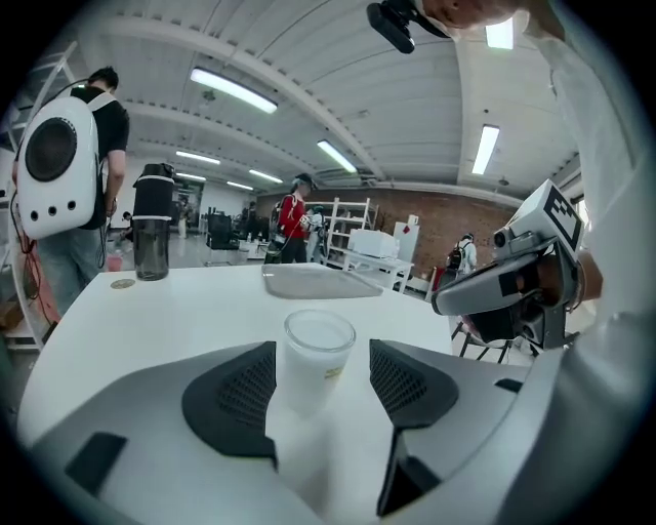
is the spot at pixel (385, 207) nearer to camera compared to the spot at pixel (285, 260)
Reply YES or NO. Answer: NO
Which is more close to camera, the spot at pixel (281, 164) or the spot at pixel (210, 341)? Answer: The spot at pixel (210, 341) is closest.
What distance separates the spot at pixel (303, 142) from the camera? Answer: It's roughly 9.8 feet from the lens.
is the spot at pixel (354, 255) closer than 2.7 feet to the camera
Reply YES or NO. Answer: NO
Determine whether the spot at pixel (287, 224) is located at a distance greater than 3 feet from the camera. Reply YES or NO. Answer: YES
